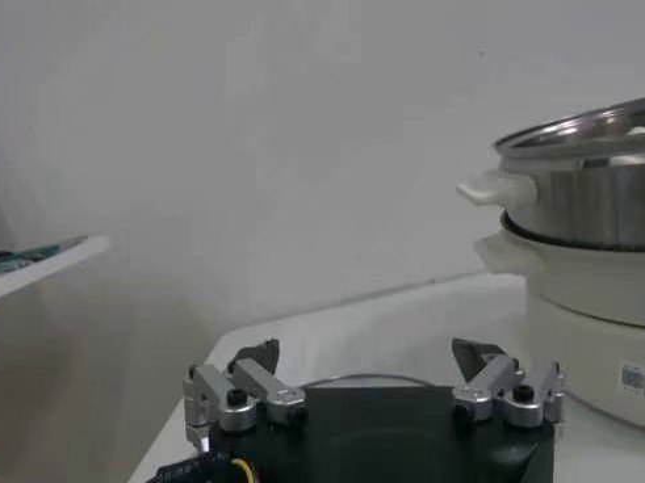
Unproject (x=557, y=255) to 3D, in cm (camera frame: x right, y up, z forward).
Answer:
(17.4, -1.0, 30.9)

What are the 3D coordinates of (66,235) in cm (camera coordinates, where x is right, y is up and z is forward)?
(-42.2, 0.9, 73.0)

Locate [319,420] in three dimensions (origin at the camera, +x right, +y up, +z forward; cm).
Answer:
(-0.1, -6.5, 15.6)

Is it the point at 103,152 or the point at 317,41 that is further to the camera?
the point at 103,152

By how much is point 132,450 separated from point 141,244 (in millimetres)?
405

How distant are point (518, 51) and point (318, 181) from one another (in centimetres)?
34.1

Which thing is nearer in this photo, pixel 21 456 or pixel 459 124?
pixel 459 124

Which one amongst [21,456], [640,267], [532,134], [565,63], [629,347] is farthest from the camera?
[21,456]

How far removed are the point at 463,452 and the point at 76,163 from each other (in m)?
0.736

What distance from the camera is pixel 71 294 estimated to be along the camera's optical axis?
75.5 cm

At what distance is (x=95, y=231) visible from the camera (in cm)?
72.3

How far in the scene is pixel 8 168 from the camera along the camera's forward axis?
0.711m

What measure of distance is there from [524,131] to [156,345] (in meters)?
0.665

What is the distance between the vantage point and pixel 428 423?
148 millimetres

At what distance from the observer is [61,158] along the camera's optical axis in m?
0.699

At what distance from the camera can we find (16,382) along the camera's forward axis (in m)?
0.808

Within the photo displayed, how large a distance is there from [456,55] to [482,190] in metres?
0.356

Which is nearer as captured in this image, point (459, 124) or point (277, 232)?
point (459, 124)

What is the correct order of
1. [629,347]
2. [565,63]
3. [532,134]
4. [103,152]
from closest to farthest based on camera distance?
[629,347], [532,134], [565,63], [103,152]

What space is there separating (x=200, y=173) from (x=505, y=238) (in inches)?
18.89

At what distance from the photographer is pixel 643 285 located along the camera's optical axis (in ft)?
0.868

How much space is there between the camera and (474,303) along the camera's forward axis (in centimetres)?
58.3

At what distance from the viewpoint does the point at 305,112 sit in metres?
0.646
